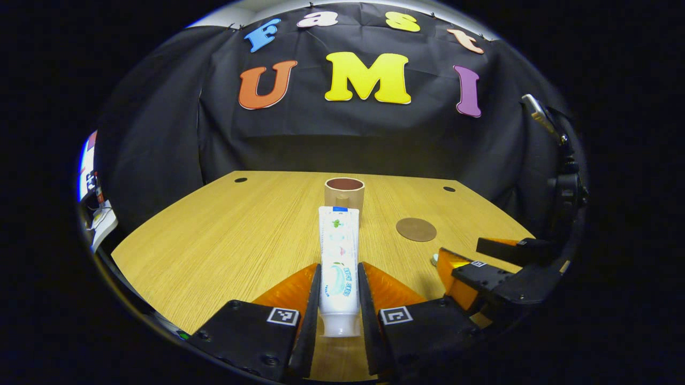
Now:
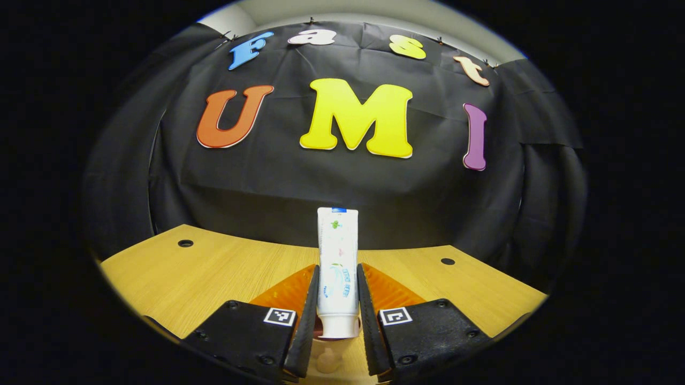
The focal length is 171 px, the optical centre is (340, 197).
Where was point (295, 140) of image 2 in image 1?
[321, 96]
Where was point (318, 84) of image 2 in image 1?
[332, 57]
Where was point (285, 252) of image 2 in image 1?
[318, 178]
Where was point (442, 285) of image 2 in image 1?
[435, 196]
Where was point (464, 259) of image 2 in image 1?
[462, 187]
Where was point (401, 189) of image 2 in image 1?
[404, 126]
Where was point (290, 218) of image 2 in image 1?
[323, 150]
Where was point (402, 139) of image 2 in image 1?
[402, 90]
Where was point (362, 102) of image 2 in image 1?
[368, 67]
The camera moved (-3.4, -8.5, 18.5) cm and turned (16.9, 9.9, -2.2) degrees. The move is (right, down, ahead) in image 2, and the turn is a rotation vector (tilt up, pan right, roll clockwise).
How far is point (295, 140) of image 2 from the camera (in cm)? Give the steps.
Same point in image 1: (321, 96)
Lens distortion: too large to triangulate
Depth ~ 44.6 cm
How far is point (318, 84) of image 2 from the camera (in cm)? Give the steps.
Same point in image 1: (332, 57)
Lens distortion: too large to triangulate
Depth ~ 43.0 cm
